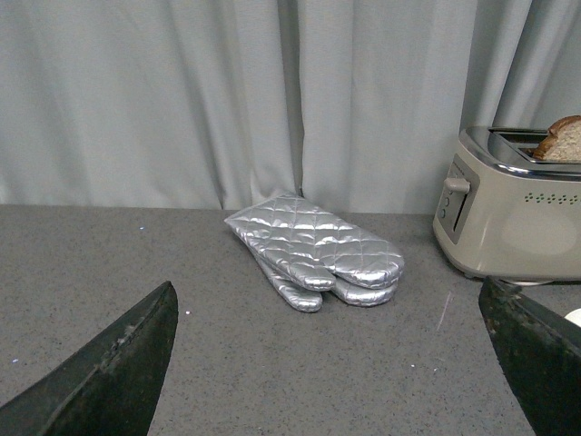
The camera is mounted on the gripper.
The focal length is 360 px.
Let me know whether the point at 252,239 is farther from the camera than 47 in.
No.
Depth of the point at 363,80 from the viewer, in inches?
Roughly 22.5 in.
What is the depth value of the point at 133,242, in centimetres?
Roughly 59.5 cm.
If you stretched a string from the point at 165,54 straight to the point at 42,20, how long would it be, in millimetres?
Roughly 180 mm.
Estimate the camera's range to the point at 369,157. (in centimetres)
Roughly 64.1 cm.
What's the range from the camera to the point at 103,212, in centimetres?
Roughly 67.1 cm.
